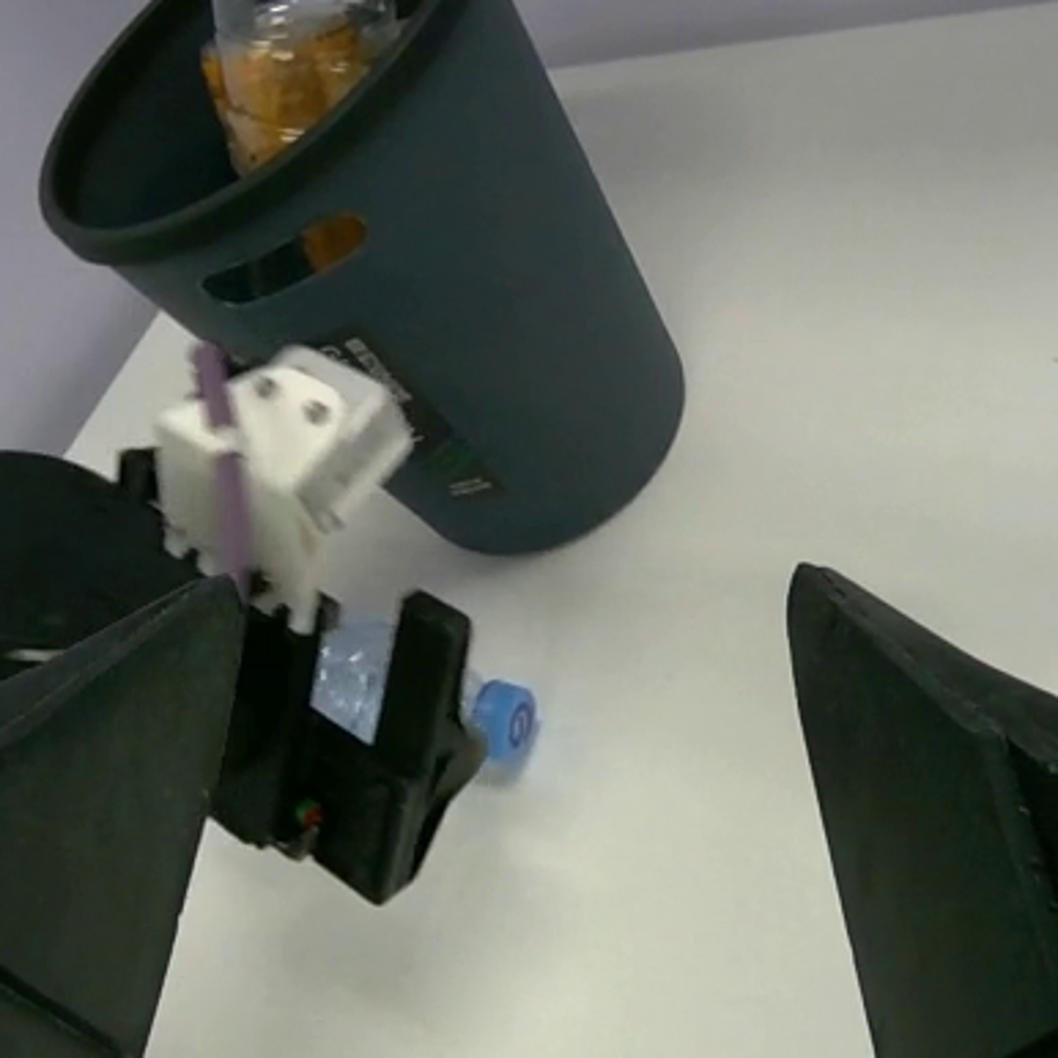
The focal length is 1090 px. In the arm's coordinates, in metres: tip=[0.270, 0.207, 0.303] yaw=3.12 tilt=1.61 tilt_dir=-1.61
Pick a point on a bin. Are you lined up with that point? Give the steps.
Bin: at (486, 291)
Spot straight below the gripper: (944, 1056)
Offset right in the picture ≈ -0.074 m
Offset up in the picture ≈ 0.225 m
Picture right, in the arm's axes = (cos(yaw), sin(yaw)) = (cos(3.12), sin(3.12)) = (-1.000, 0.022)
Picture up, in the arm's axes = (-sin(yaw), cos(yaw)) = (-0.022, -1.000)
Move = offset right × picture right + offset up × picture up = -0.074 × (-1.000, 0.022) + 0.225 × (-0.022, -1.000) = (0.069, -0.227) m
New position = tip + move = (0.270, 0.207) + (0.069, -0.227) = (0.339, -0.020) m
Length of the move = √(0.069² + (-0.227)²) = 0.237 m
Lined up (within 0.02 m)? 0.237 ≥ 0.02, so no
